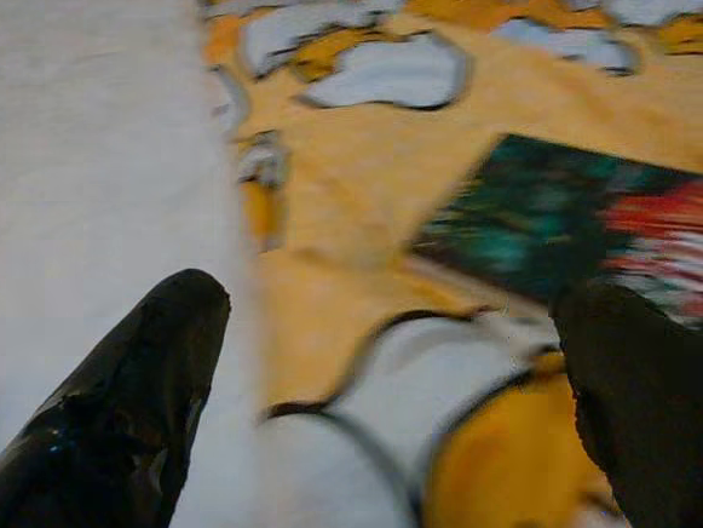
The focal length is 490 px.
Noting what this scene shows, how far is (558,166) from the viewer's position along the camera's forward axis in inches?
11.46

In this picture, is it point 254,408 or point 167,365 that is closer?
point 167,365

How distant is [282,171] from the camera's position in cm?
30.9

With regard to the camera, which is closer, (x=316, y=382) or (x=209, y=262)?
(x=316, y=382)

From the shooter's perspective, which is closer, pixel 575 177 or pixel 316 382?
pixel 316 382

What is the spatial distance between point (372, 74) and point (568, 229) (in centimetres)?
20.2

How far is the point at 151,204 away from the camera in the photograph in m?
0.390

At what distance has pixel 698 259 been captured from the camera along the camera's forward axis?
0.229m

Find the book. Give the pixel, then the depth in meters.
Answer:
[574, 217], 0.261 meters

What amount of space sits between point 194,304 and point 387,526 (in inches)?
5.45

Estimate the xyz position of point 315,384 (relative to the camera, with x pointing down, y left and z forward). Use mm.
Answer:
(52, 16, 212)

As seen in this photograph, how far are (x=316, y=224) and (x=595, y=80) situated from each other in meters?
0.226

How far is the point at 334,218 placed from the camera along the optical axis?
272mm

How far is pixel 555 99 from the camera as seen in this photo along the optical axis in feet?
1.080

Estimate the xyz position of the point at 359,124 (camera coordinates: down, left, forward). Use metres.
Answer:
(-0.096, -0.006, 0.330)

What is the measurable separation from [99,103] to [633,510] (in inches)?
24.10

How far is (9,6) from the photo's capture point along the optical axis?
0.897m

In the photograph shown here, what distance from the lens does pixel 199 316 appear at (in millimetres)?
87
